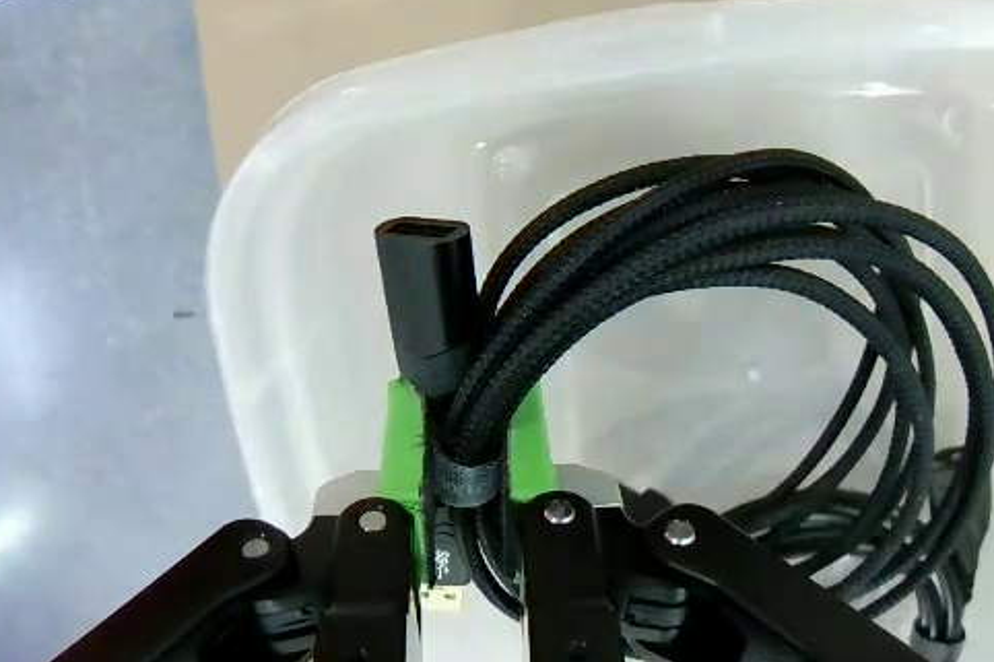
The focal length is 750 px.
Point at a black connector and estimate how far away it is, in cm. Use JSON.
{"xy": [425, 254], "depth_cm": 12.5}
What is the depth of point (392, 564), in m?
0.10
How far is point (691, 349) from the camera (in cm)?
22.5
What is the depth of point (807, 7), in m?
0.19
